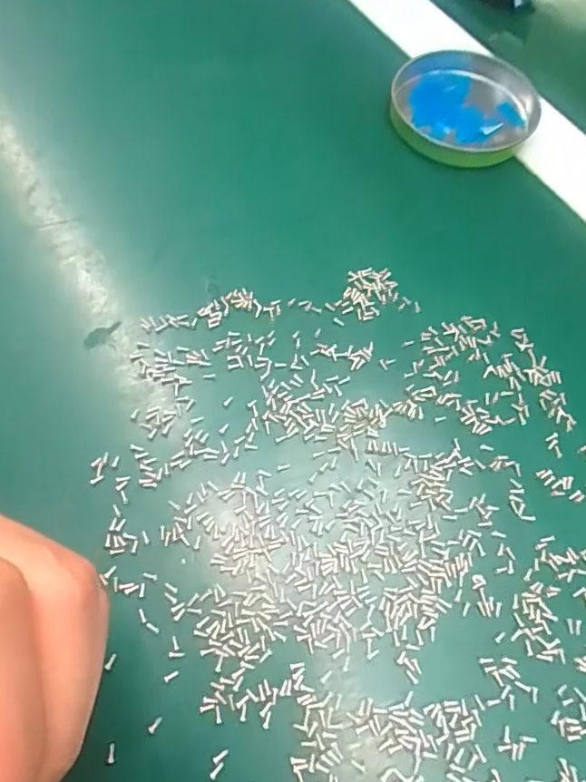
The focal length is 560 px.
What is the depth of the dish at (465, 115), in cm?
25.9
